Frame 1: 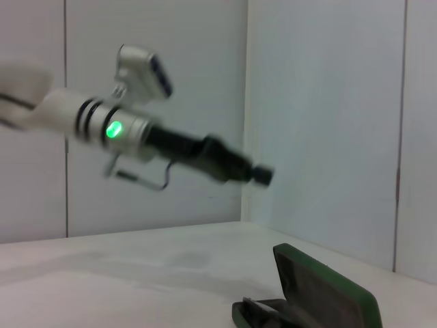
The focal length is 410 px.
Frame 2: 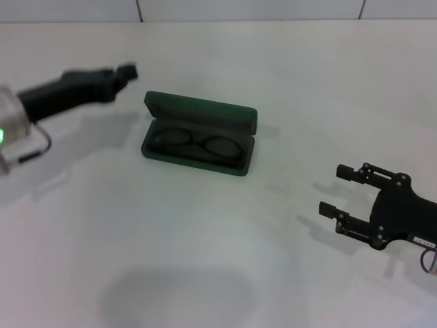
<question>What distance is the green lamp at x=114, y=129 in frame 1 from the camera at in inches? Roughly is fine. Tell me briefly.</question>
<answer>Somewhere near 17 in.</answer>
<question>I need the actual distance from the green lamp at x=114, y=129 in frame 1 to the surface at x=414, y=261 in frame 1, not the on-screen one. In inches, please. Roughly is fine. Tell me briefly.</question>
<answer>Estimated: 17 in.</answer>
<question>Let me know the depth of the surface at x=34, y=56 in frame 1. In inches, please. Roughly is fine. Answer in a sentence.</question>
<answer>The depth is 28 in.</answer>
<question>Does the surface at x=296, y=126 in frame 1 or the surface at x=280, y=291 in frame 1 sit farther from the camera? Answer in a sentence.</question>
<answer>The surface at x=296, y=126 in frame 1 is more distant.</answer>
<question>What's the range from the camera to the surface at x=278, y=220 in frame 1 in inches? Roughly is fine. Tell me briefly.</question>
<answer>Around 33 in.</answer>
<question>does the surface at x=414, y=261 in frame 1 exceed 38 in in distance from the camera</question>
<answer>No</answer>
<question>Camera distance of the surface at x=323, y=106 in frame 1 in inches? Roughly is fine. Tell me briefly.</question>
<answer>Roughly 28 in from the viewpoint.</answer>
